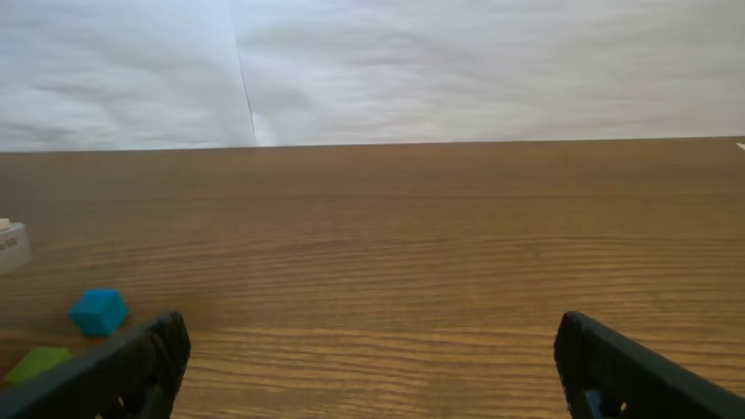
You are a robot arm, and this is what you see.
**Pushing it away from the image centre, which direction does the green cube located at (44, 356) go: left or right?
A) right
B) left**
B

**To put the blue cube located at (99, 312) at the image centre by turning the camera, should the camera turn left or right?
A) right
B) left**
B

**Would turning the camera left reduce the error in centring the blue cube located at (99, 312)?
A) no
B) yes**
B

